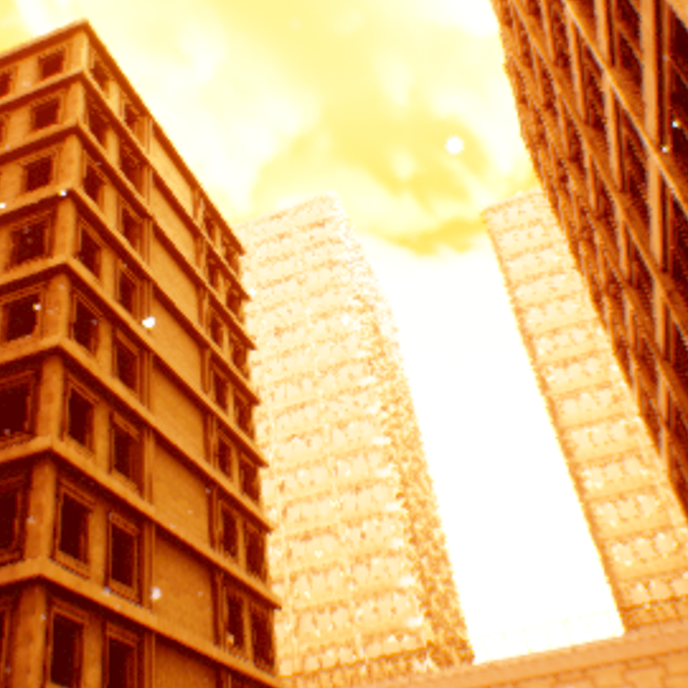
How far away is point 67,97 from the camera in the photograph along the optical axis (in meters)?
27.9

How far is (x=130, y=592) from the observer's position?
2234 cm

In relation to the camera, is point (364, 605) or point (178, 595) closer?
point (178, 595)

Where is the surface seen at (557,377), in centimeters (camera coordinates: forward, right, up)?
(7082, 1739, -225)

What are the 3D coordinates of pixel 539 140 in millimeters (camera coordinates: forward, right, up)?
(38874, 9085, 9884)

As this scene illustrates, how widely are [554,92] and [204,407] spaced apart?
17397 mm

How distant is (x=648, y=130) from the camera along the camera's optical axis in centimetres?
1871

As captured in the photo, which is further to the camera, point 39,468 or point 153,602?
point 153,602

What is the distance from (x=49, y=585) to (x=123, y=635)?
3.43 metres

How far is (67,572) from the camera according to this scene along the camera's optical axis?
753 inches

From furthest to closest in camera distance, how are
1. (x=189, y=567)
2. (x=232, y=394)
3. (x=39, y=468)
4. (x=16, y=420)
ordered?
1. (x=232, y=394)
2. (x=189, y=567)
3. (x=16, y=420)
4. (x=39, y=468)

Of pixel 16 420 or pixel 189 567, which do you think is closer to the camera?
pixel 16 420

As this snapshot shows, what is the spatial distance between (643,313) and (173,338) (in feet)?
54.1

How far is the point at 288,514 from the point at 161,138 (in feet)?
144

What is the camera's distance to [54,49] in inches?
1168

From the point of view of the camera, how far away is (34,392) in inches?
839

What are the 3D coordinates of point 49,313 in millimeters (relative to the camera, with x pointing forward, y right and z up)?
(22577, -8524, 960)

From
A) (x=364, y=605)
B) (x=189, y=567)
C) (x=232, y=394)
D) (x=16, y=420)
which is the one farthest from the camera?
(x=364, y=605)

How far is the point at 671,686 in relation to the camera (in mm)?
49751

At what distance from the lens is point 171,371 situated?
28.7 m

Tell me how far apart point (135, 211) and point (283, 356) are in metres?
50.3

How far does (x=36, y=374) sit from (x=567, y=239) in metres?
27.8

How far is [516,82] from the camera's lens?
39459 millimetres
